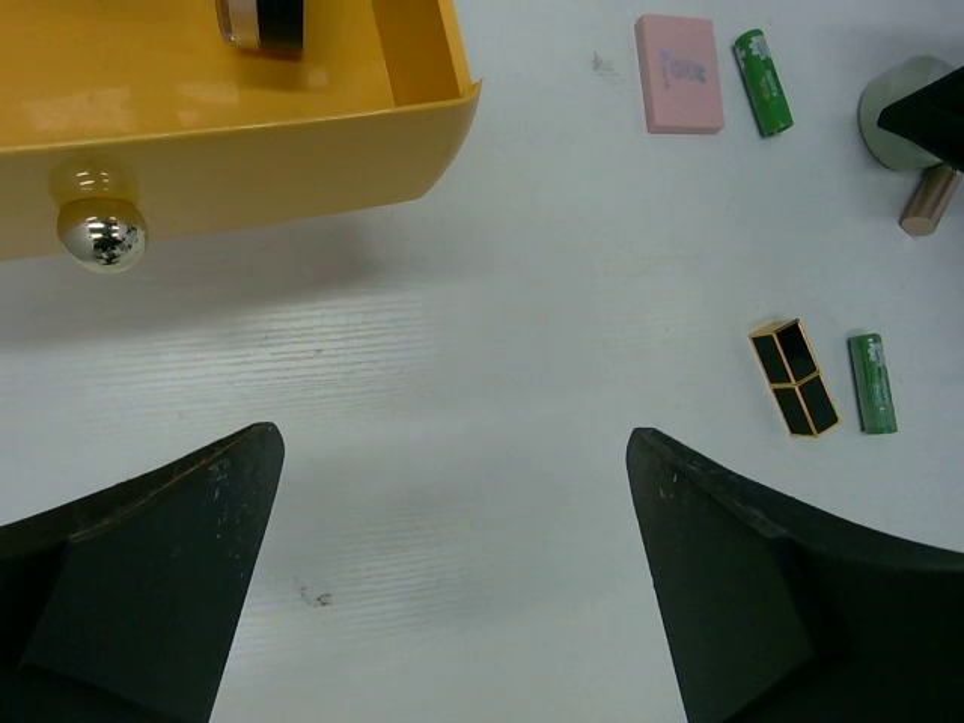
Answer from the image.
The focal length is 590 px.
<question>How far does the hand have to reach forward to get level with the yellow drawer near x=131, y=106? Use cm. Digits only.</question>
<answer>12.0</answer>
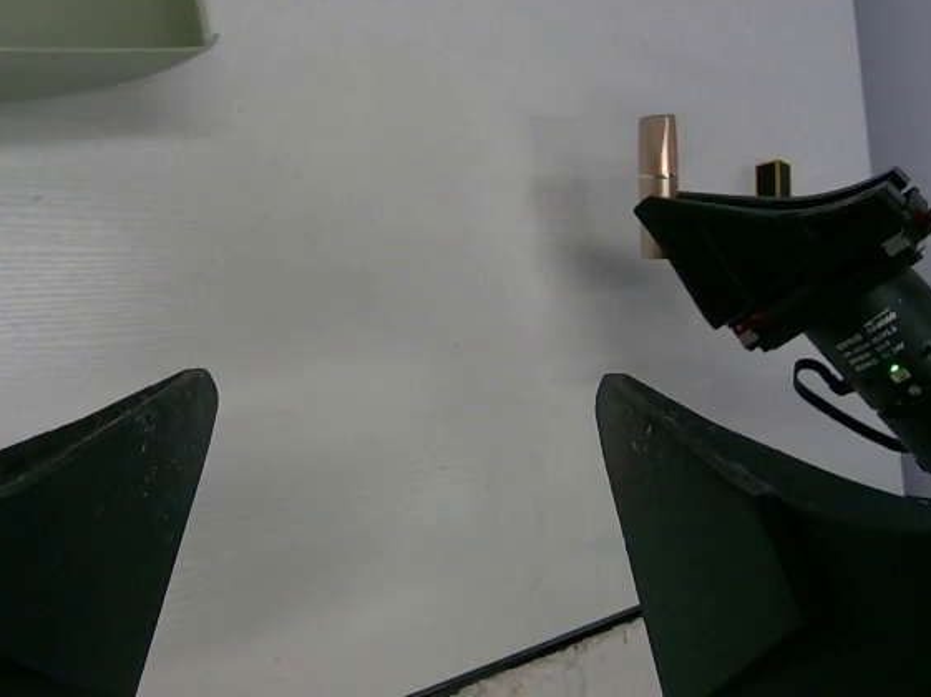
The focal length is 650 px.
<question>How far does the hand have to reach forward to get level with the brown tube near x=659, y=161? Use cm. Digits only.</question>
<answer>20.1</answer>
